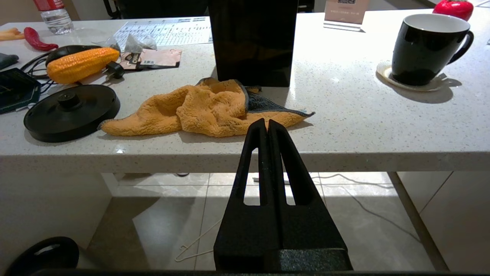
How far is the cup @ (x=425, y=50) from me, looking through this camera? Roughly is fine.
39cm
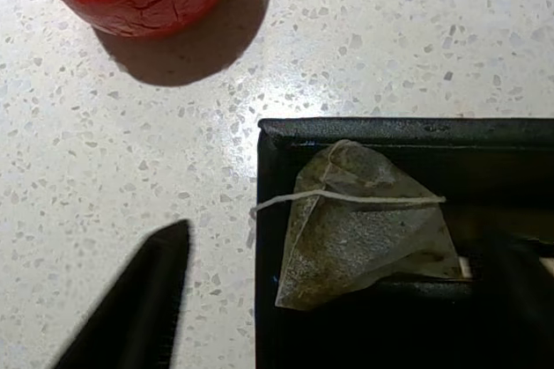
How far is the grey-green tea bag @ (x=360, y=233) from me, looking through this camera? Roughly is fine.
13cm
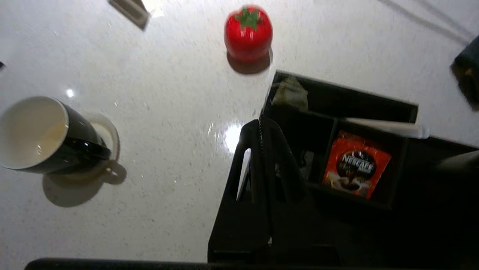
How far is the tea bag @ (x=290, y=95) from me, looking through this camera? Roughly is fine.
27cm
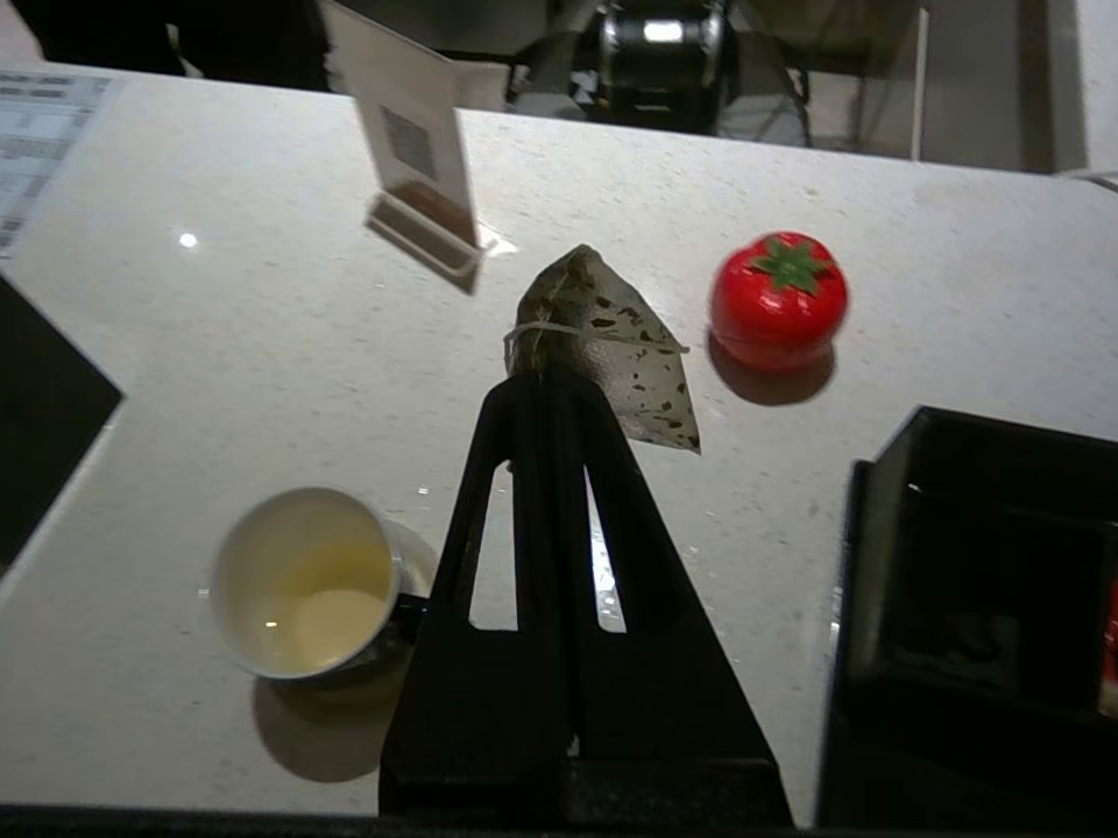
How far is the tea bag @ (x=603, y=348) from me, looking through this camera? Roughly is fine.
14cm
